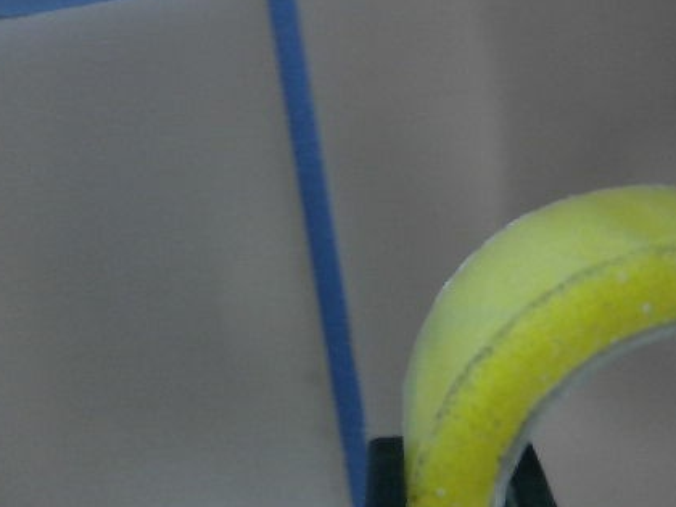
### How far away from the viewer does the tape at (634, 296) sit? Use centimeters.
The tape at (634, 296) appears at a camera distance of 12.7 cm.

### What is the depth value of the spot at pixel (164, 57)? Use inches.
The distance between the lens and the spot at pixel (164, 57) is 10.3 in.

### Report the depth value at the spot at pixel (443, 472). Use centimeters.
The range from the camera to the spot at pixel (443, 472) is 14.0 cm.

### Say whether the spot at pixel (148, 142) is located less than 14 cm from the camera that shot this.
nope

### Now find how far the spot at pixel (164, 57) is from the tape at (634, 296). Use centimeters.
As the crow flies, the tape at (634, 296) to the spot at pixel (164, 57) is 19.0 cm.

